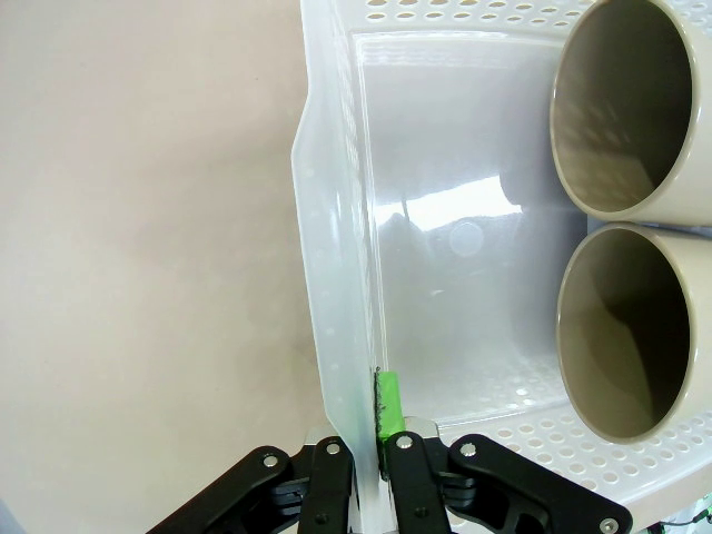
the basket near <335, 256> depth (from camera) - 9.8 cm.
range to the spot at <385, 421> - 11.8 cm.
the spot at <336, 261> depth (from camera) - 9.8 cm.
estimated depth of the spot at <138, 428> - 20.8 cm.
